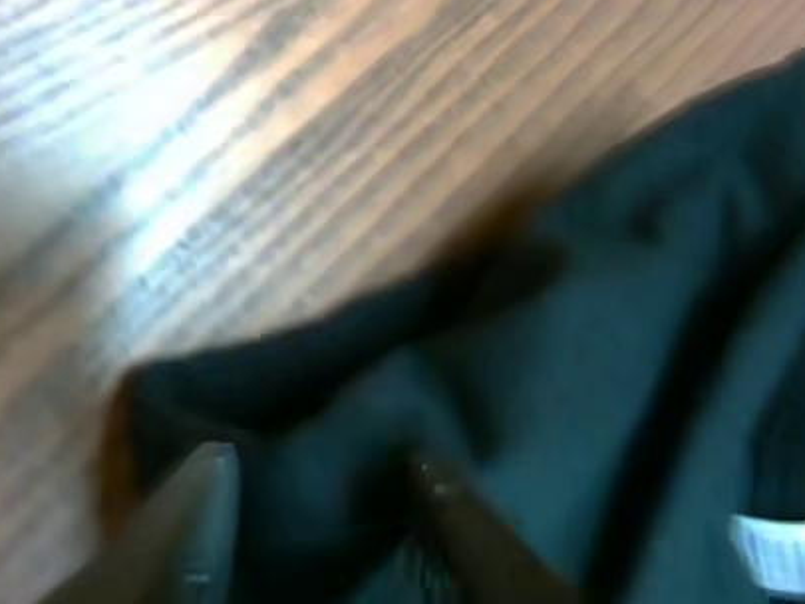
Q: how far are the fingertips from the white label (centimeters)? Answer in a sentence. The white label lies roughly 19.7cm from the fingertips.
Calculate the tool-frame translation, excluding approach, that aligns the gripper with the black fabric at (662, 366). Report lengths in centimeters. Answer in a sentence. To line the gripper up with the black fabric at (662, 366) in its own frame, it should move 8.5cm right and 2.5cm down.
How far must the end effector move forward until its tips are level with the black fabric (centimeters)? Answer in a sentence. Measured along the approach axis, the fingertips are short of the black fabric by 6.1cm.
